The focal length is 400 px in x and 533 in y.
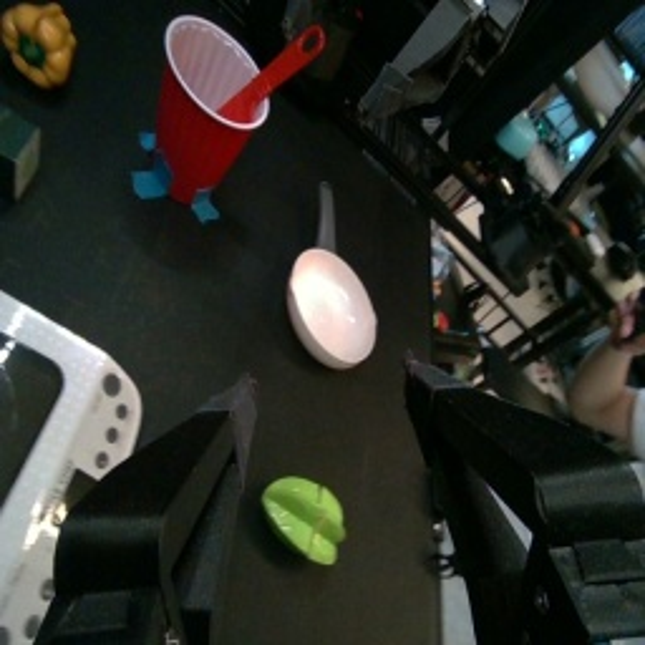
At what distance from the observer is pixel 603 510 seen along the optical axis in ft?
0.24

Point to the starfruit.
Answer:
(301,515)

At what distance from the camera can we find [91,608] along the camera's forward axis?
6.8 centimetres

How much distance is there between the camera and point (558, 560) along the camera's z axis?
71 mm

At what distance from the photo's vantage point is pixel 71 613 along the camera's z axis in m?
0.07

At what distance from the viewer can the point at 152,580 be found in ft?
0.23

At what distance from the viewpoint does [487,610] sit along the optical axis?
0.328 feet

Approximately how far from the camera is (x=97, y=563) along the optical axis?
0.07 meters
